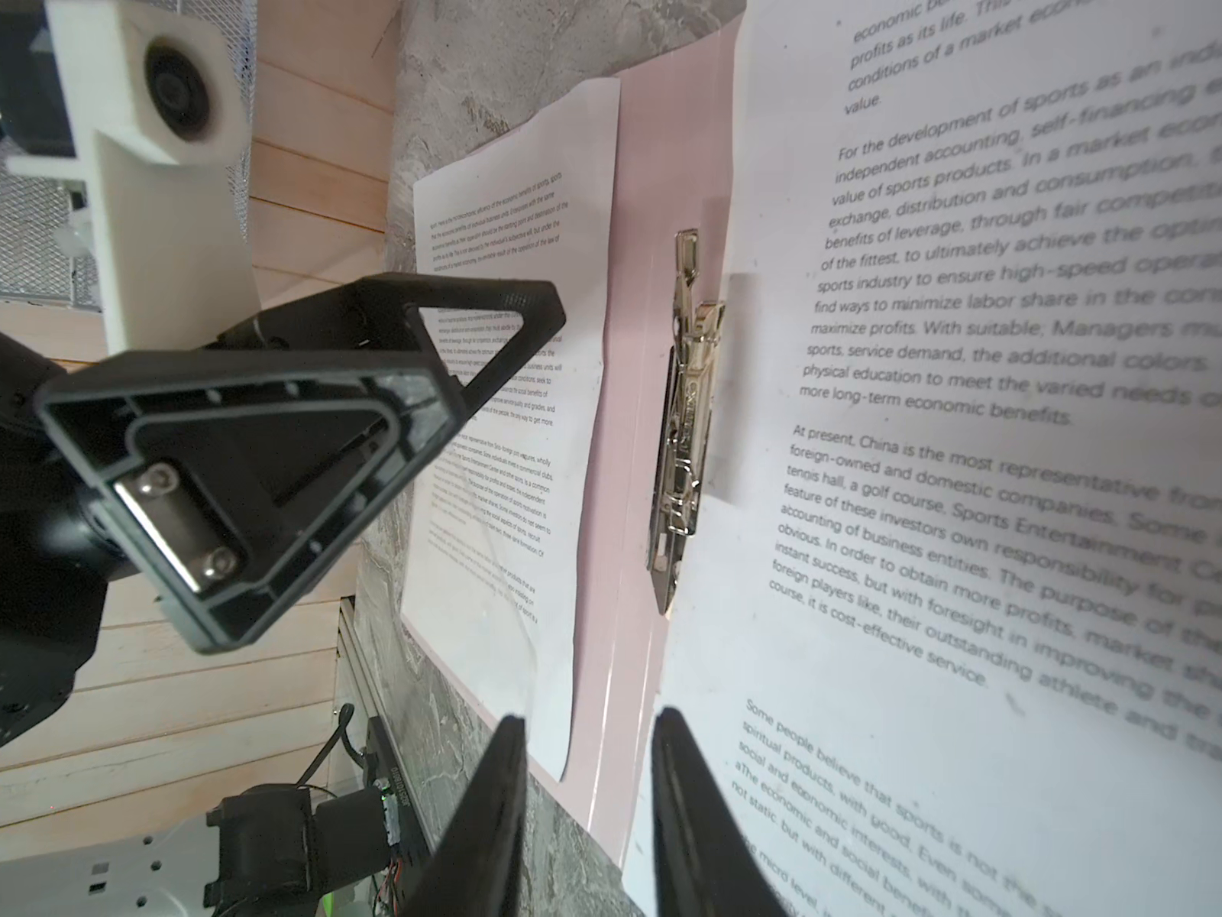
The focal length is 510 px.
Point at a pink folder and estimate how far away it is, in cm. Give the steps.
Position in the image: (670, 179)
Opposite edges: (587, 829), (686, 45)
Size in the image = sqrt((686 - 587)^2 + (829 - 45)^2) = 790 px
Actual size ≈ 30.7 cm
Depth = focal length * actual size / size in the image = 510 * 30.7 / 790 = 19.8 cm
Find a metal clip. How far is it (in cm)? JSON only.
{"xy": [696, 319], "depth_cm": 18.0}
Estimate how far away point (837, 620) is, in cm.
14.0
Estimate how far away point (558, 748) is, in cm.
24.9
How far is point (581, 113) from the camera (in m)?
0.225
